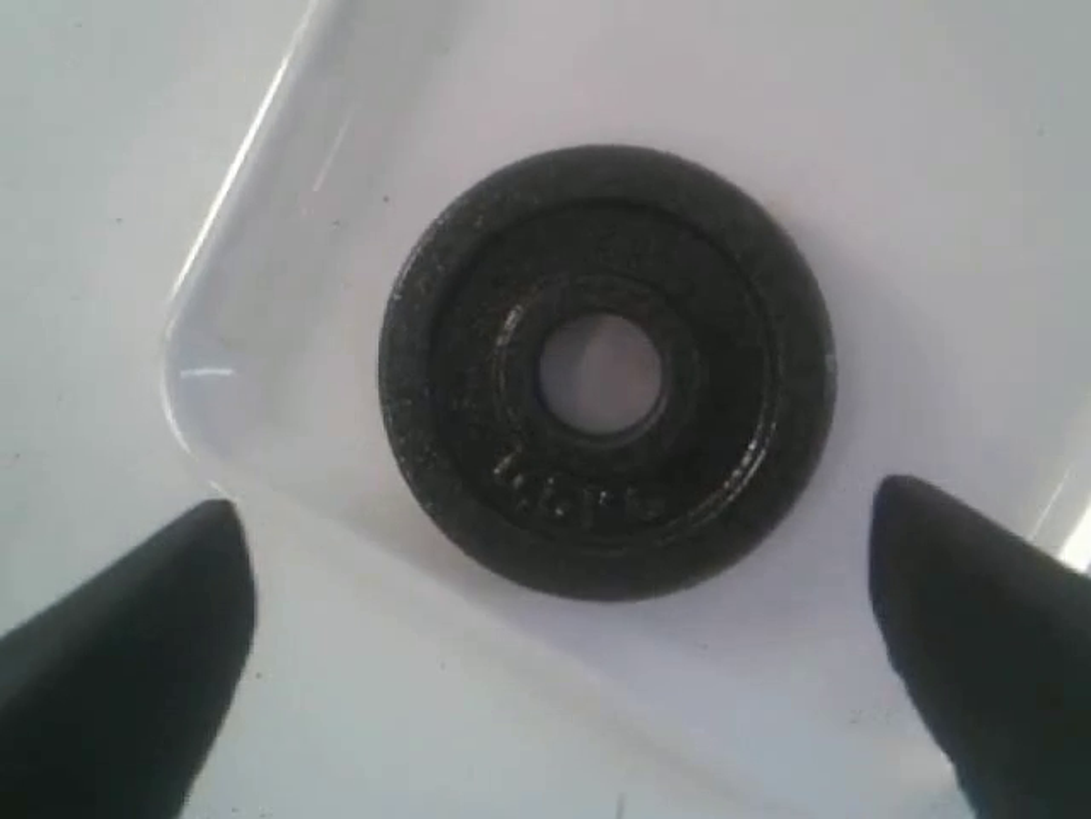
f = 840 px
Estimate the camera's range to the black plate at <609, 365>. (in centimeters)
17.6cm
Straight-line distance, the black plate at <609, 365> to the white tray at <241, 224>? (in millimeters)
86mm
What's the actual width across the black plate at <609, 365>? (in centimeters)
9.1cm
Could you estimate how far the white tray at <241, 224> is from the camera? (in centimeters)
18.5cm
